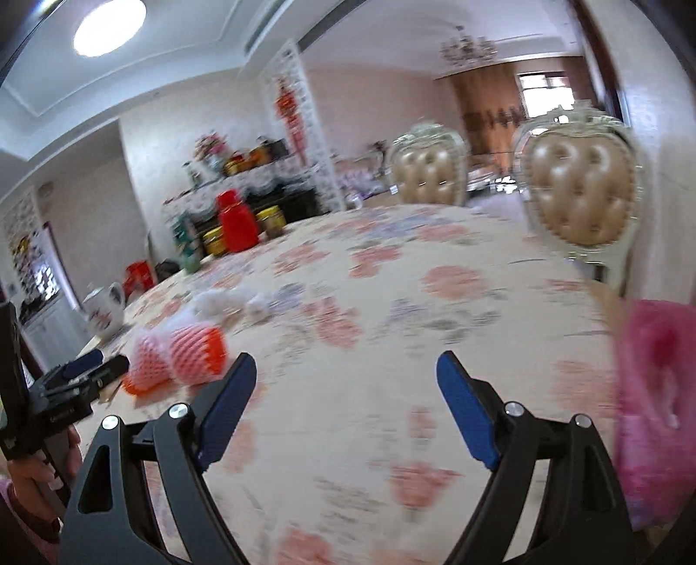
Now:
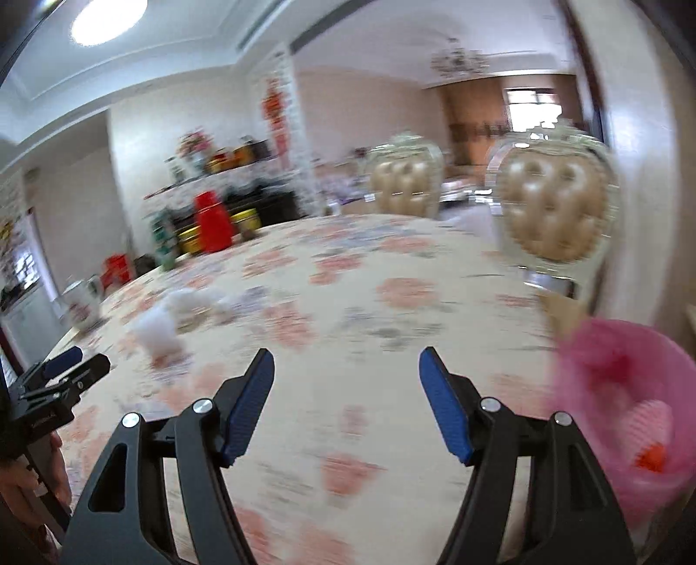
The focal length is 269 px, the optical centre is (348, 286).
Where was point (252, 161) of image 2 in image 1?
[269, 160]
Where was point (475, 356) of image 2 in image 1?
[537, 344]
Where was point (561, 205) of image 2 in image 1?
[589, 188]
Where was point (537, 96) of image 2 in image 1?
[548, 80]
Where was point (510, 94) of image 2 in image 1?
[522, 80]
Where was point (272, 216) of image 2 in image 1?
[294, 214]
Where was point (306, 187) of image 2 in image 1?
[326, 183]
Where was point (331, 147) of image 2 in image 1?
[348, 142]
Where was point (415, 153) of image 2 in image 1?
[437, 142]
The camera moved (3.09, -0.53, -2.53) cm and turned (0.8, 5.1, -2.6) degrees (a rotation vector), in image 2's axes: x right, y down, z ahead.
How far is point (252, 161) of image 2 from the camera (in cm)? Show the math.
In image 1: (269, 160)
Lens distortion: too large to triangulate
Depth ≈ 257.6 cm
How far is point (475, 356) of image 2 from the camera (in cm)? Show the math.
In image 1: (537, 344)
Lens distortion: too large to triangulate
Depth ≈ 25.2 cm
